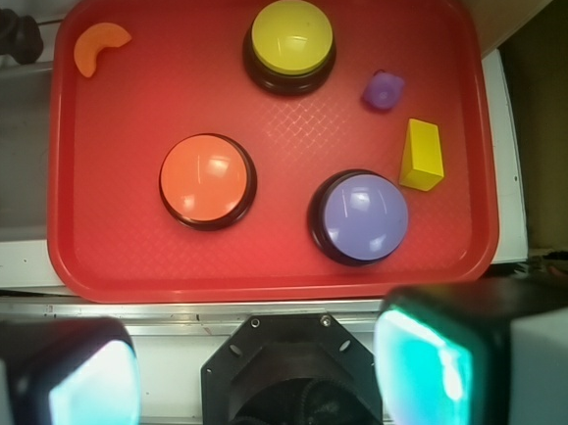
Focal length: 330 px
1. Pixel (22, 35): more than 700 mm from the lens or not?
No.
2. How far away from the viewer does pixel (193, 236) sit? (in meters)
Roughly 0.313 m.
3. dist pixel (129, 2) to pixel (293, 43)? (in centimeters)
About 18.6 cm.
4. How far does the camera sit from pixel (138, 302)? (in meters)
Maybe 0.294 m.
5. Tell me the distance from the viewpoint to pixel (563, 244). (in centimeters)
Close to 31.1 cm.
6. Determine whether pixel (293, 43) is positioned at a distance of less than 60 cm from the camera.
Yes.
